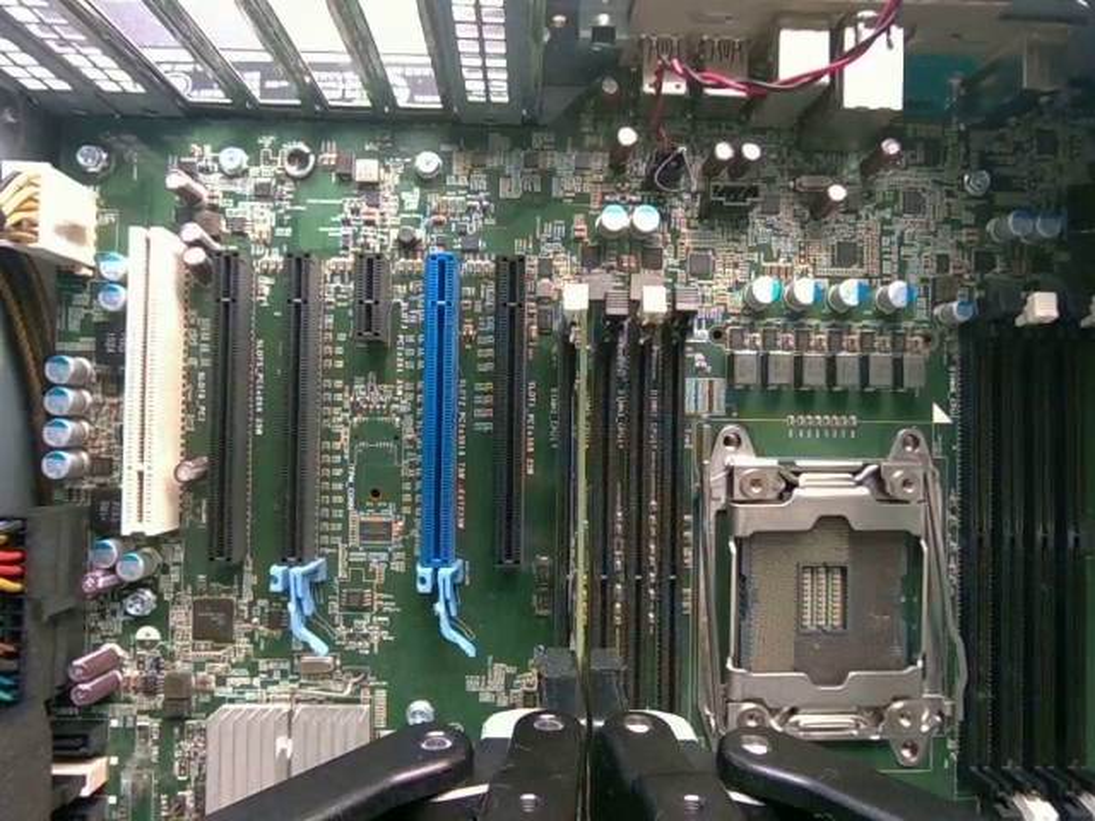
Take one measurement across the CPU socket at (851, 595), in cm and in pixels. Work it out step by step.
Actual size ≈ 7.4 cm
Edge pixels: (698, 591), (938, 598)
Apparent size = √((938 - 698)² + (598 - 591)²) = 240 px
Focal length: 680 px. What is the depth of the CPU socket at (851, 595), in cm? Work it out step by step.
Distance from the camera = focal length · actual size / apparent size = 680 · 7.4 / 240 = 21.0 cm
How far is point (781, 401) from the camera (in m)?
0.207
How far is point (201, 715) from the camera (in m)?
0.199
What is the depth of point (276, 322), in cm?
20.3
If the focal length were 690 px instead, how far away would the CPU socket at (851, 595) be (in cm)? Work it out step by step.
Distance from the camera = focal length · actual size / apparent size = 690 · 7.4 / 240 = 21.3 cm
